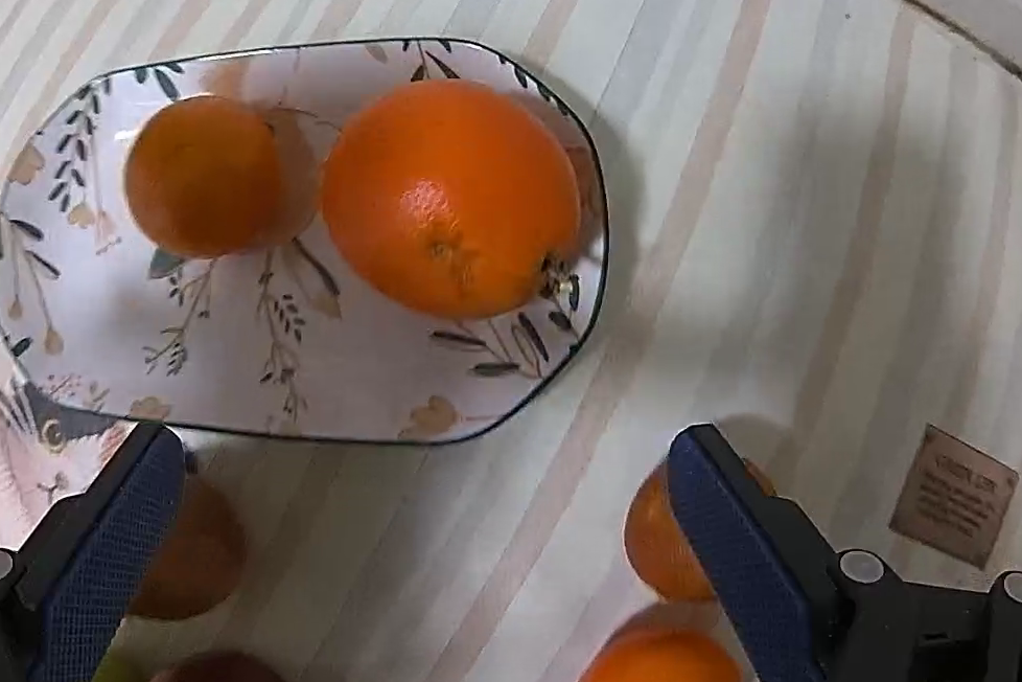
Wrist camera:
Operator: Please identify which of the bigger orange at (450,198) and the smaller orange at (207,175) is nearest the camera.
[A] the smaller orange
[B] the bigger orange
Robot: [B]
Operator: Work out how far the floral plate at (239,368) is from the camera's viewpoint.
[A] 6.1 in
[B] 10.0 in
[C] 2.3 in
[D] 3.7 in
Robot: [B]
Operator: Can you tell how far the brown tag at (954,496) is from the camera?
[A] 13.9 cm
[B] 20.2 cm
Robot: [B]
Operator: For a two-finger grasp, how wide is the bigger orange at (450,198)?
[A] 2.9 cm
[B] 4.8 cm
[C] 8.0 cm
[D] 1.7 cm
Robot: [C]
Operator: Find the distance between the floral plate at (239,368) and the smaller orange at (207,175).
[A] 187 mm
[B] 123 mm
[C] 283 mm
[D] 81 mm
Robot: [D]
